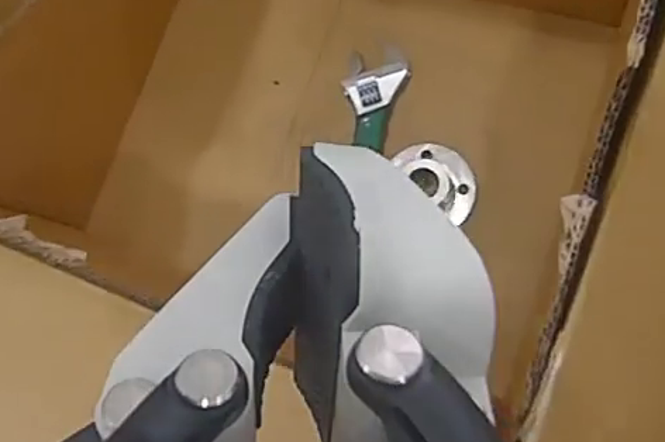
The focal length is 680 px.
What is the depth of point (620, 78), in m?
0.254
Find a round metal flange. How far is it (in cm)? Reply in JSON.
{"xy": [448, 180], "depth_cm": 38.6}
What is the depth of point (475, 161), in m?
0.405
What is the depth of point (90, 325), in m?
0.268
